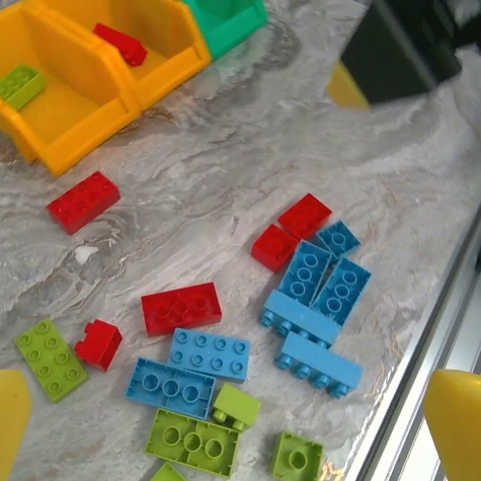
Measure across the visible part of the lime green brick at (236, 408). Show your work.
Physical size: about 3.1 cm
Edge pixels: (217, 399), (255, 418)
Size in the image = sqrt((255 - 217)^2 + (418 - 399)^2) = 42 px
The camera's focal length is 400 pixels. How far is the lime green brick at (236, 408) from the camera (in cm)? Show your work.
Distance = focal length * physical size / size in the image = 400 * 3.1 / 42 = 29.5 cm
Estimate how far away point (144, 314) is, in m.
0.328
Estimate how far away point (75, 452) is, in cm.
29.5
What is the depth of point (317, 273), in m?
0.366
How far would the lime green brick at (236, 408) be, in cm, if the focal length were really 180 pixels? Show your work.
Distance = focal length * physical size / size in the image = 180 * 3.1 / 42 = 13.3 cm
